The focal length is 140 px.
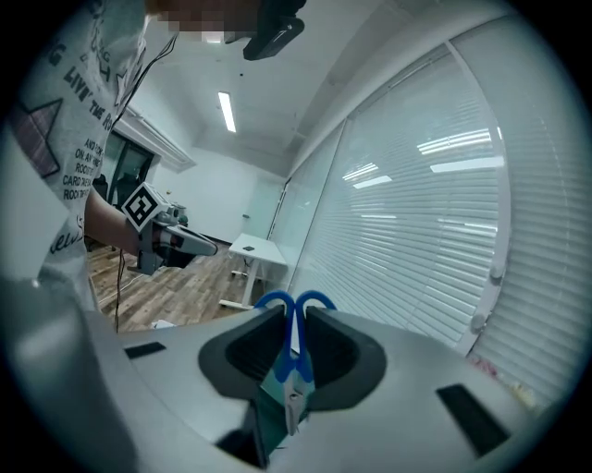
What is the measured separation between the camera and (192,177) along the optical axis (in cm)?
338.0

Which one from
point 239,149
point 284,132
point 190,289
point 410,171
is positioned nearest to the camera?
point 410,171

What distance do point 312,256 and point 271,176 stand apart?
383.2cm

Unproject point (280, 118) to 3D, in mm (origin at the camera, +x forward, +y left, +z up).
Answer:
(2813, 408, 2914)

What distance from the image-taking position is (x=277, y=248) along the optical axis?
2.210 meters

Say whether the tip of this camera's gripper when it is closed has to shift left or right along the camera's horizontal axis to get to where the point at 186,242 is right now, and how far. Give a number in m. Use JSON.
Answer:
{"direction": "left", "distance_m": 0.195}

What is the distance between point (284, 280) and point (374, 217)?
1137 millimetres

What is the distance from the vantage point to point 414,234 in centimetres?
37.2

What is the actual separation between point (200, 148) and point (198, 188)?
132.9 centimetres

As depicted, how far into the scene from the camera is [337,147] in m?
1.170

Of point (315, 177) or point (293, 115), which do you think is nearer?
point (315, 177)

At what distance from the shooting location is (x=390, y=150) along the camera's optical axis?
544 millimetres

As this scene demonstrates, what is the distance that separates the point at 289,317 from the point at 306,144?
3581 millimetres

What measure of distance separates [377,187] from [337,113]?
67.58 inches

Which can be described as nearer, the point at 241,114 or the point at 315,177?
the point at 315,177

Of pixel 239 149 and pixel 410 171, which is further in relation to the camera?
pixel 239 149

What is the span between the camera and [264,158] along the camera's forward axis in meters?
4.021

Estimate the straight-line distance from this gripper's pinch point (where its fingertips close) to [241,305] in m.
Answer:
1.877

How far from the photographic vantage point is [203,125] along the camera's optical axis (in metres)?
3.169

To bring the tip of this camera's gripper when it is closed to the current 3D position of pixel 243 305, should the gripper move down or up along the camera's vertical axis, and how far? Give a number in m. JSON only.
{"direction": "down", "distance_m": 0.841}

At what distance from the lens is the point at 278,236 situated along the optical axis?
2.467 metres

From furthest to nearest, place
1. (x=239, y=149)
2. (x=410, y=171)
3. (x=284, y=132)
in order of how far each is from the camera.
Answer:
(x=239, y=149), (x=284, y=132), (x=410, y=171)

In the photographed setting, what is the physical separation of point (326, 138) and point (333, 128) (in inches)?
8.37

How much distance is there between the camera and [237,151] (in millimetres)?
3736

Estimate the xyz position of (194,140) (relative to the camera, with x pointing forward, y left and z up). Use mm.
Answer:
(3216, 3180, 2972)

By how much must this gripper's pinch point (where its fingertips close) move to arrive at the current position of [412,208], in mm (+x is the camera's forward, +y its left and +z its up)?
(294, -408, 152)

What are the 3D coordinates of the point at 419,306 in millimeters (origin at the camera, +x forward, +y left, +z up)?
(289, -341, -195)
